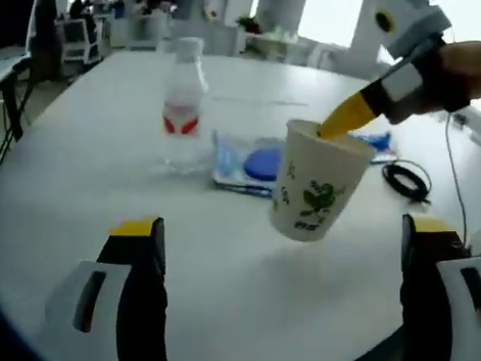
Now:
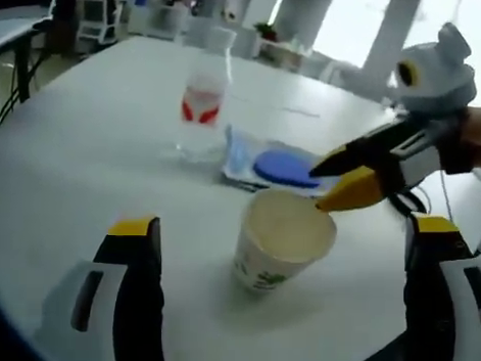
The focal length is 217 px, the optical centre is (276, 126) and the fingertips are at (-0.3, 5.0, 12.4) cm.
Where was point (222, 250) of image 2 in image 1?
[220, 254]
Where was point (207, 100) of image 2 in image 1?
[185, 112]
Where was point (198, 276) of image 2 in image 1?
[200, 283]
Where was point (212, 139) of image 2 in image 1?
[199, 148]
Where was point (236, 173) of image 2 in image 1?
[226, 177]
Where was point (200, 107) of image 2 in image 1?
[180, 119]
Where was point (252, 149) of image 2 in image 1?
[241, 151]
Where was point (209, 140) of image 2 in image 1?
[196, 149]
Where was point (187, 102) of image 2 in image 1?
[167, 116]
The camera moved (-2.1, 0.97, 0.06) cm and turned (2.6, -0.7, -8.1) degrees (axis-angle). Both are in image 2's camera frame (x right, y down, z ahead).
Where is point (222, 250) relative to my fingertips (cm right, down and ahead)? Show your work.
Same point in image 1: (220, 254)
Lens distortion: too large to triangulate
Depth by eye ≈ 18.3 cm
Right of the camera ≈ -5.3 cm
Down from the camera ≈ 12.0 cm
Offset = (right, down, depth) - fingertips = (-5.3, 12.0, 18.3) - (-0.3, 5.0, 12.4) = (-5.0, 7.0, 5.9) cm
Between the fingers? no
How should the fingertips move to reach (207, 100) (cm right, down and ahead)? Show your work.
Same point in image 1: (185, 112)
Lens distortion: too large to triangulate
Depth by eye ≈ 24.0 cm
Right of the camera ≈ -7.9 cm
Down from the camera ≈ -3.0 cm
Offset = (right, down, depth) - fingertips = (-7.9, -3.0, 24.0) - (-0.3, 5.0, 12.4) = (-7.6, -8.0, 11.6) cm
Between the fingers? no
